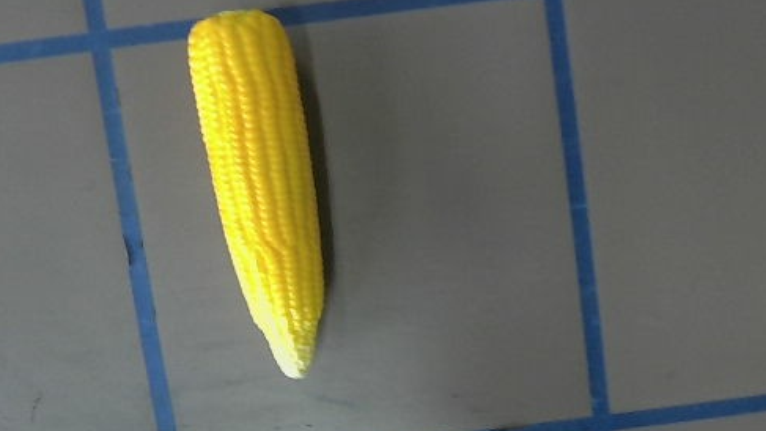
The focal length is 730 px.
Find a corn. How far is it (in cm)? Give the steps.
Position in the image: (243, 68)
Edges: (232, 11), (298, 376)
Apparent size = √((298 - 232)² + (376 - 11)²) = 371 px
Real size ≈ 18.5 cm
Depth = focal length × real size / apparent size = 730 × 18.5 / 371 = 36.4 cm
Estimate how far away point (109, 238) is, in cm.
39.5
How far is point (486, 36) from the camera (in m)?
0.39
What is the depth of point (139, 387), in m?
0.41
